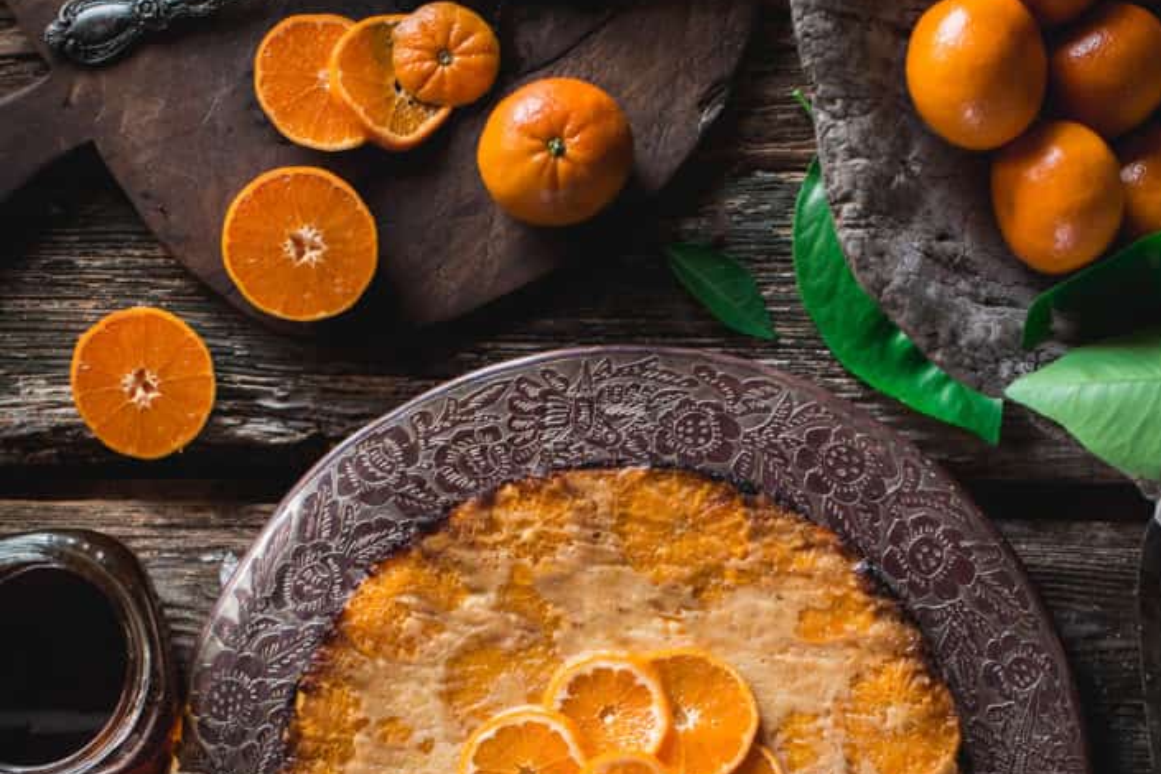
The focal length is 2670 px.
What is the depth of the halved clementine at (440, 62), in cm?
99.8
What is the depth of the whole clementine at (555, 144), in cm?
97.8
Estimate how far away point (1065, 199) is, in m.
0.925
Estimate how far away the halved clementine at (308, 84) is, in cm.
100.7
